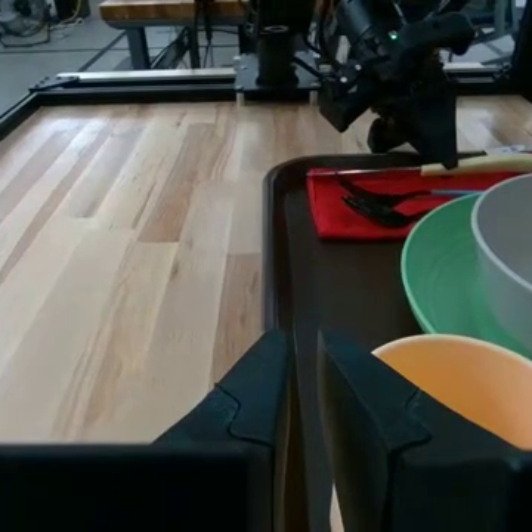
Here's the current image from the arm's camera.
Seen from the wrist camera, the cup at [483, 392] is offset from the fingertips by 0.078 m to the right.
The gripper's vertical error to the cup at [483, 392], expressed in its own frame, is 0.057 m down.
Along where the gripper points, the separation between its tips and the cup at [483, 392] is 0.067 m.
